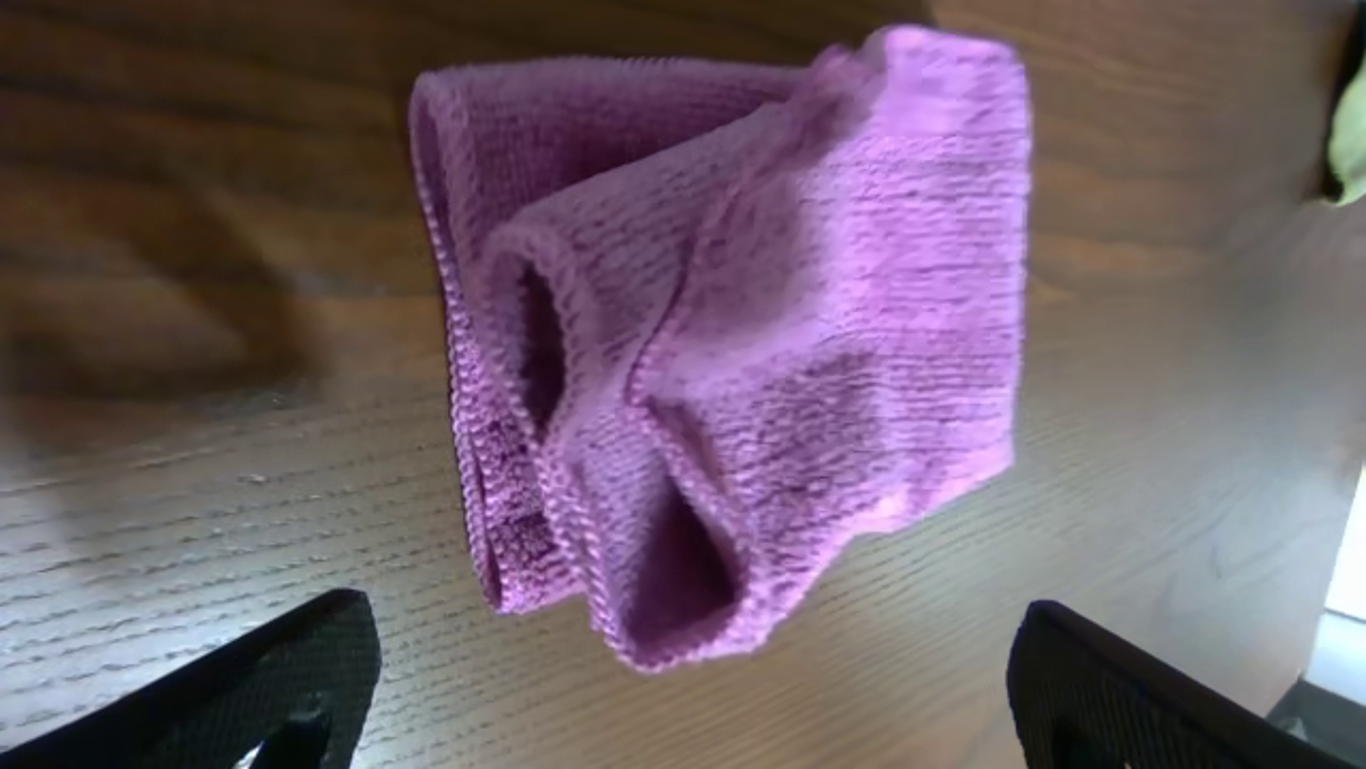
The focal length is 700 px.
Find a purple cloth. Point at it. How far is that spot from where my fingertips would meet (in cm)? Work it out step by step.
Where the fingertips would meet: at (680, 631), depth ~ 9.5 cm
Purple cloth: at (728, 231), depth ~ 11.8 cm
Ahead = object depth - fingertip depth = 11.8 - 9.5 = 2.3 cm
Right of the fingertips ~ 0.8 cm
Down from the fingertips ~ -6.0 cm
Total distance = sqrt(ahead**2 + right**2 + down**2) = sqrt(2.3**2 + 0.8**2 + (-6.0)**2) = 6.5 cm
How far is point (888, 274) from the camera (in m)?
0.15
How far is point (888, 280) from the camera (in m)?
0.15
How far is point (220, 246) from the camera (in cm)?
11.0
